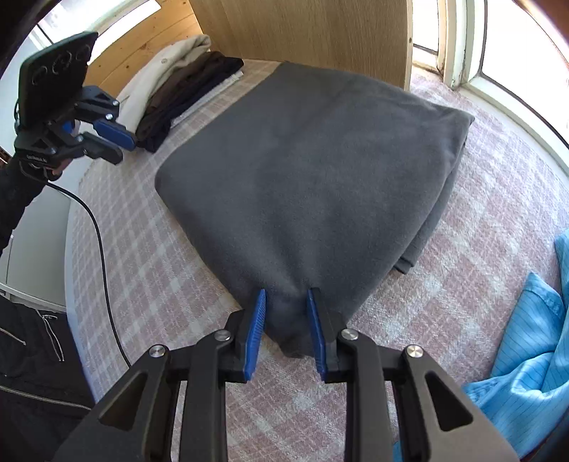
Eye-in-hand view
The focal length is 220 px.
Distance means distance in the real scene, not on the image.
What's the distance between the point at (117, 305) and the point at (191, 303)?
Best guess: 12.7 centimeters.
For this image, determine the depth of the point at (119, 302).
Depth: 18.9 centimeters.
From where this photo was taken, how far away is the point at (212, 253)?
The camera is 15.1 centimeters from the point at (212, 253).
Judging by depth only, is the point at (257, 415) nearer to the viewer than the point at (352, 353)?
No
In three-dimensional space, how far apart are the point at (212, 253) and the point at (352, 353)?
The distance is about 11.7 centimeters.
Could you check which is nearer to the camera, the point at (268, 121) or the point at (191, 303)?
The point at (191, 303) is in front.
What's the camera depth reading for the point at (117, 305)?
About 19.0 centimeters.
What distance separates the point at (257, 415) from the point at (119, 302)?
They're about 19.2 centimeters apart.
